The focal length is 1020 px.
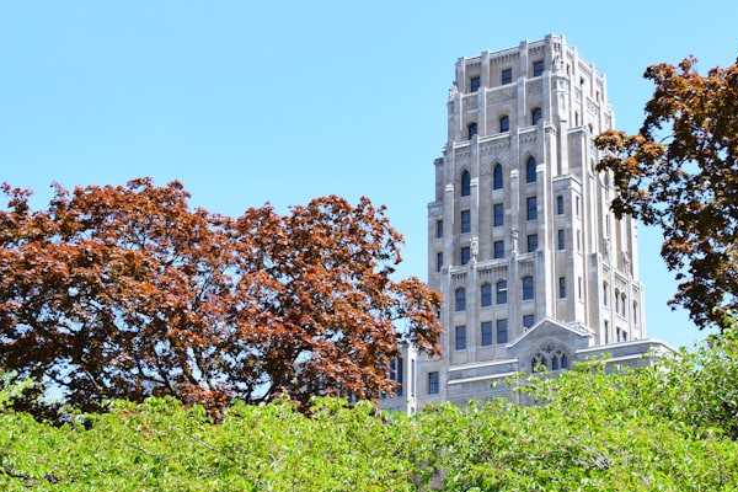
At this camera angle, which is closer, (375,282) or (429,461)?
(429,461)

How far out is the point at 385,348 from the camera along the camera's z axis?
92.2ft

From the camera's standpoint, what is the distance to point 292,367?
87.5 feet

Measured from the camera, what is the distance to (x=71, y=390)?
26881 millimetres

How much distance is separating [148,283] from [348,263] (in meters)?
6.11

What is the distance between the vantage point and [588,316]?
244 feet

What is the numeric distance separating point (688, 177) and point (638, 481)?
466 inches

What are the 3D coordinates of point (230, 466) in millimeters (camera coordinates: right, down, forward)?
(-2019, 3243, 15075)

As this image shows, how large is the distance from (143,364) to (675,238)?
13.7 metres

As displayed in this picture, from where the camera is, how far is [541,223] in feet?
251

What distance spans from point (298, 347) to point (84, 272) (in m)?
5.59

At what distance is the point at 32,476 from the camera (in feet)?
53.0

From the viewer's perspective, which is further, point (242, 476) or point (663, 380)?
point (663, 380)

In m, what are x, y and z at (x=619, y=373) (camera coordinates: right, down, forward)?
(4.84, 2.46, 19.31)

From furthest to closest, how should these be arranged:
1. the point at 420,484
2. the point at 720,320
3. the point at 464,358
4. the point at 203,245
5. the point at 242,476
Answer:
the point at 464,358
the point at 203,245
the point at 720,320
the point at 420,484
the point at 242,476

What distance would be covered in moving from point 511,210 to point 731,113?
57.2m

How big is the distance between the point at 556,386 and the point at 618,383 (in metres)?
1.24

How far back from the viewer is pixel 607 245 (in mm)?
78290

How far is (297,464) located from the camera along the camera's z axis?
1480 cm

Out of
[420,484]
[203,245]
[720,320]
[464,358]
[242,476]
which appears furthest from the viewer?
[464,358]

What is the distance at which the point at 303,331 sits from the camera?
1048 inches

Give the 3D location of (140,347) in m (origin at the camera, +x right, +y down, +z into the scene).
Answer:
(-5.74, 2.57, 26.23)

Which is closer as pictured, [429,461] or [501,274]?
[429,461]
